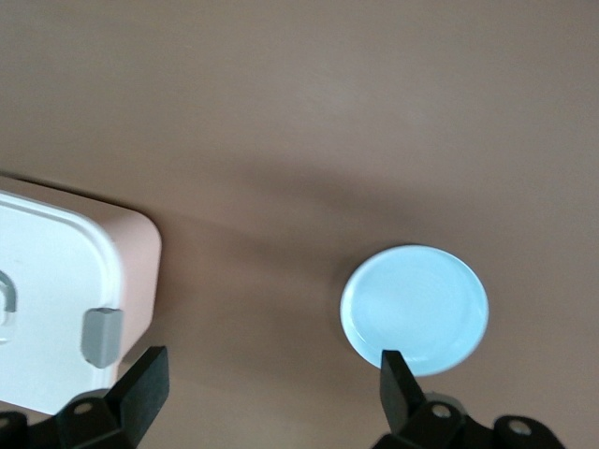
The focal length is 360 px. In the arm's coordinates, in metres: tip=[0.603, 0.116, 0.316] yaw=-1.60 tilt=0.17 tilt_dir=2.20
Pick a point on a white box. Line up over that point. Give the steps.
White box: at (80, 257)
Where the gripper would land: (323, 218)
Error right in the image: about -0.225 m
Error up in the image: about -0.009 m
Image right, in the arm's axes = (cos(yaw), sin(yaw)) = (cos(-1.60), sin(-1.60)) = (-0.029, -1.000)
Image up, in the arm's axes = (-sin(yaw), cos(yaw)) = (1.000, -0.029)
Move = error right * image right + error up * image up = -0.225 * (-0.029, -1.000) + (-0.009) * (1.000, -0.029) = (-0.002, 0.225) m
Goal = tip + move = (0.603, 0.116) + (-0.002, 0.225) = (0.601, 0.341) m
Length of the move = sqrt((-0.002)^2 + 0.225^2) = 0.225 m
Lined up already (within 0.02 m)? 0.225 >= 0.02, so no
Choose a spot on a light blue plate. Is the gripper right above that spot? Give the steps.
Light blue plate: at (415, 301)
Where the gripper would land: (323, 218)
Error right in the image: about 0.122 m
Error up in the image: about -0.110 m
Image right, in the arm's axes = (cos(yaw), sin(yaw)) = (cos(-1.60), sin(-1.60)) = (-0.029, -1.000)
Image up, in the arm's axes = (-sin(yaw), cos(yaw)) = (1.000, -0.029)
Move = error right * image right + error up * image up = 0.122 * (-0.029, -1.000) + (-0.110) * (1.000, -0.029) = (-0.114, -0.119) m
Goal = tip + move = (0.603, 0.116) + (-0.114, -0.119) = (0.489, -0.003) m
Length of the move = sqrt((-0.114)^2 + (-0.119)^2) = 0.165 m
Lined up (within 0.02 m)? 0.165 >= 0.02, so no
